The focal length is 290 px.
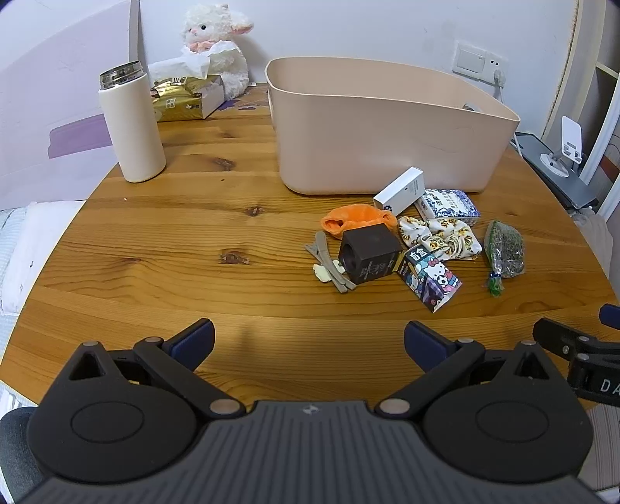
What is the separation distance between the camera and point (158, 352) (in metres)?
0.082

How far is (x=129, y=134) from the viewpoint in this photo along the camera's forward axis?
270mm

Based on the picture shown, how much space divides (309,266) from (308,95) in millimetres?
142

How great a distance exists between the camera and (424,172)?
284 millimetres

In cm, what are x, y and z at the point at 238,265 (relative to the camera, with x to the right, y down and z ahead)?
(-6.2, 0.9, 24.1)

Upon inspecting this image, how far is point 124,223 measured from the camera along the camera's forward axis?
0.270 meters

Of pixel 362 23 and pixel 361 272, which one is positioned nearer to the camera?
pixel 361 272

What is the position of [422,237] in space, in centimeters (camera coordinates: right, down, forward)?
(9.4, -1.5, 23.6)

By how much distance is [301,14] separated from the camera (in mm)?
481

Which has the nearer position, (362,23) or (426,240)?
(426,240)

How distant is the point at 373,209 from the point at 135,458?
0.239m

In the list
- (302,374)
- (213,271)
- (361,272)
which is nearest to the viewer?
(302,374)

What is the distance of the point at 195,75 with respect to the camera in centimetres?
42.5

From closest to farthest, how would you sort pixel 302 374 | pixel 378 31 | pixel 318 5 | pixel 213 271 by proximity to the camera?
1. pixel 302 374
2. pixel 213 271
3. pixel 318 5
4. pixel 378 31

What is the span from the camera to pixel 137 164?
0.995ft

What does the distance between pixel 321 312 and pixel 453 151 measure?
0.697 feet

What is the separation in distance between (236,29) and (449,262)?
57.0 centimetres

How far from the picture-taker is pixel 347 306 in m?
0.219

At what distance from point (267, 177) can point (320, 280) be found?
0.528ft

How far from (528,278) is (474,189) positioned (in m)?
0.135

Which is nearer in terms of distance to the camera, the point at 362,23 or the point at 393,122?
the point at 393,122

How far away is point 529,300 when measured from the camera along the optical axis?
22.3 cm

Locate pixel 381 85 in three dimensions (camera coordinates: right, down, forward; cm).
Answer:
(10.6, -26.0, 38.2)
